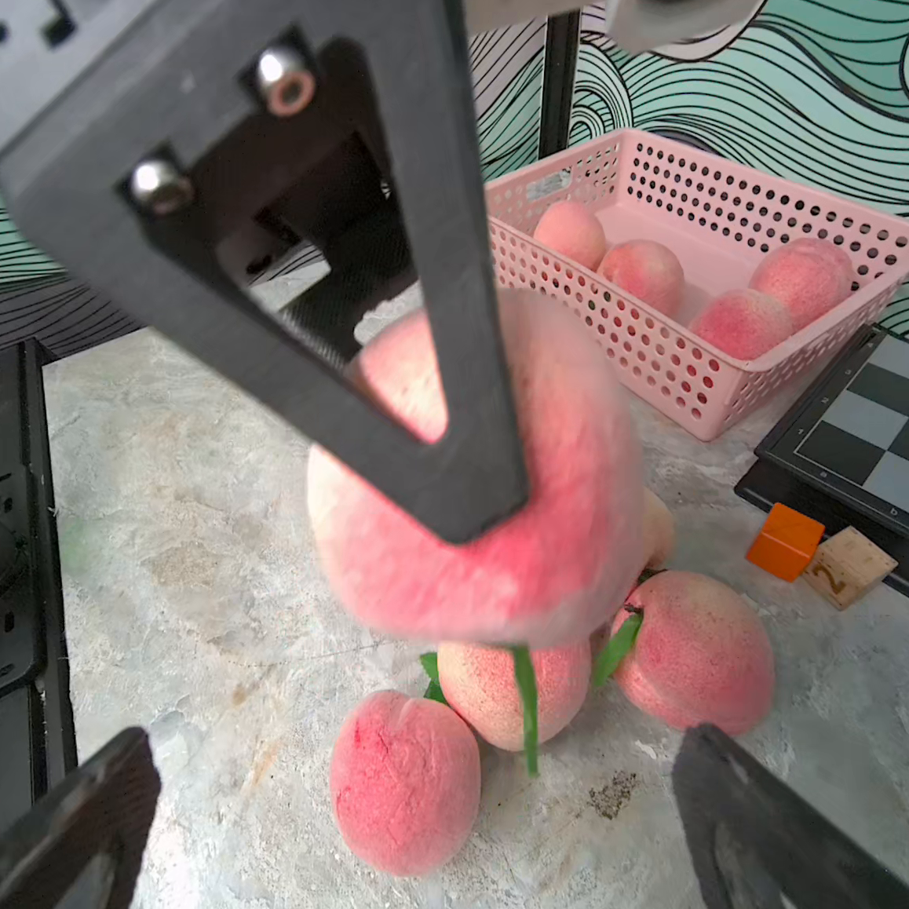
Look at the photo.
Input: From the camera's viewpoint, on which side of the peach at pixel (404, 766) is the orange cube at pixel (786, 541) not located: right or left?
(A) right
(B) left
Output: (B)
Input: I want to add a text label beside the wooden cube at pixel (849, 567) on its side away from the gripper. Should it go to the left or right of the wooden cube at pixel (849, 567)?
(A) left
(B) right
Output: (B)
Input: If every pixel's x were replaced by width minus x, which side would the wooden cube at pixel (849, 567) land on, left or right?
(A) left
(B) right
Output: (A)
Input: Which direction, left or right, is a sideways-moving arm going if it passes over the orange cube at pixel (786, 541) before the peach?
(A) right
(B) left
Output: (B)
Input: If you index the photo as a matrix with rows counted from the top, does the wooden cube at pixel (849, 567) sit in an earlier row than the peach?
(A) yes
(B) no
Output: (A)
